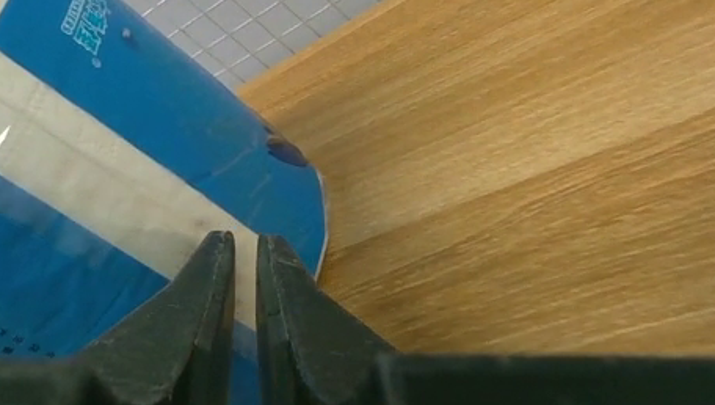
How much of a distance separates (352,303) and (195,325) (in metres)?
0.08

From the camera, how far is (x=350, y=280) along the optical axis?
0.17 metres

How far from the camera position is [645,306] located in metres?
0.13

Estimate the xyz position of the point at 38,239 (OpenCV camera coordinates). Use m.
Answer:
(-0.061, 0.007, 0.124)

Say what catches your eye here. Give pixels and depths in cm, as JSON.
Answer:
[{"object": "blue roll", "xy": [54, 164], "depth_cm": 12.4}, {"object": "top board", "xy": [617, 132], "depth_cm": 14.8}]

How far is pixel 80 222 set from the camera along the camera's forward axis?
0.13m

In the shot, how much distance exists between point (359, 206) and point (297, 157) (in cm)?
2.2

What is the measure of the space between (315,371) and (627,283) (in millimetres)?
76

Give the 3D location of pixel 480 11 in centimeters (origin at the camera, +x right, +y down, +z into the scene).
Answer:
(3.4, -5.4, 19.6)

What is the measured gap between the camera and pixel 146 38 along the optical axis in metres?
0.15

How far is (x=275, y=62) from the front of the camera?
0.841 feet

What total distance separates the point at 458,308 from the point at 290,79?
12.3 centimetres

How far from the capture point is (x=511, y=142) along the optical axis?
16.4 centimetres

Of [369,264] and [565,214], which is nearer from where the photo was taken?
[565,214]

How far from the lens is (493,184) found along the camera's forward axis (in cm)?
16.1

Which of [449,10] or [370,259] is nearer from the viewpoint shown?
[370,259]

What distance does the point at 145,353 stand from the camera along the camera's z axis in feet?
0.26

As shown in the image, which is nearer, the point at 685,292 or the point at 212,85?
the point at 685,292
